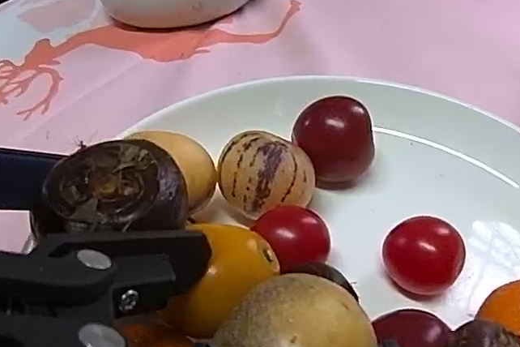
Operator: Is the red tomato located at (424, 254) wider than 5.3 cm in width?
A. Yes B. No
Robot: B.
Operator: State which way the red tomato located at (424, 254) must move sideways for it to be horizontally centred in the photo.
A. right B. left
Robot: B.
